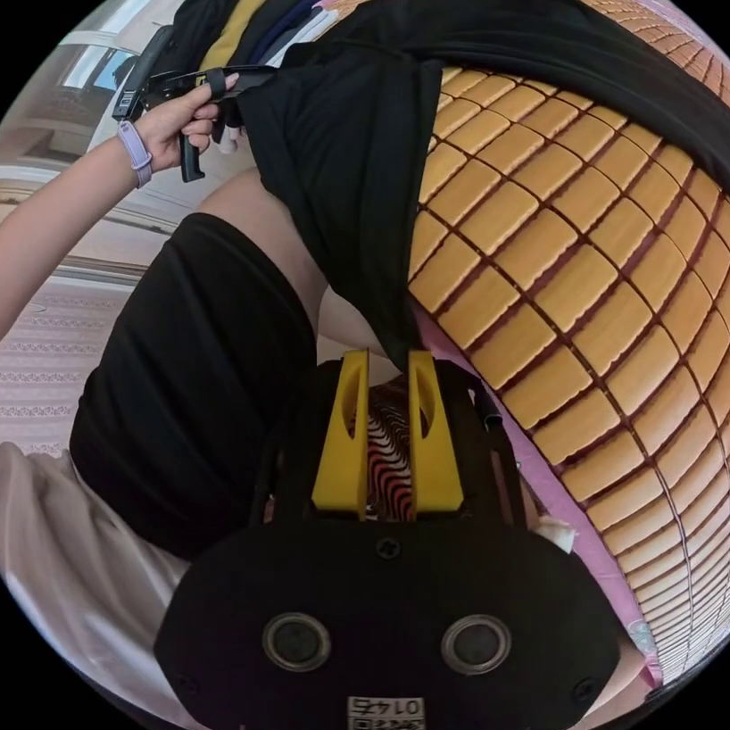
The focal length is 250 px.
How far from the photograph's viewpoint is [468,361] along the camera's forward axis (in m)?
0.121

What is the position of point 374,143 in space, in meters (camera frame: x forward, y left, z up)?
(0.127, -0.003, 0.147)

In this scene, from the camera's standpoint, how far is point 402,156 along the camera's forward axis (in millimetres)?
123

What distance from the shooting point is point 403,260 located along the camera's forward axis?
0.449ft

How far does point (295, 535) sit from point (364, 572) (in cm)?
1.7

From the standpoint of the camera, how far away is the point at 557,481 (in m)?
0.097

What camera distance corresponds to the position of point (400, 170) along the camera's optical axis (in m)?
0.126

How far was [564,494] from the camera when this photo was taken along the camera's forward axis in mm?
95

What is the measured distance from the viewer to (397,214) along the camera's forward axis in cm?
13.4

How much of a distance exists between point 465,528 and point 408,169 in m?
0.175

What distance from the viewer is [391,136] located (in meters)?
0.121

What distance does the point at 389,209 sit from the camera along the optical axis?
13.5 cm

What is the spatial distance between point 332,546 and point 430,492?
1.14 inches

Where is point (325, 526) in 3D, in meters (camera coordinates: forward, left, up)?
(0.051, 0.010, -0.037)

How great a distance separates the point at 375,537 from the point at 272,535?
24 millimetres

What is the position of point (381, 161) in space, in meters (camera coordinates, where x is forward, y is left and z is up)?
(0.129, -0.008, 0.130)
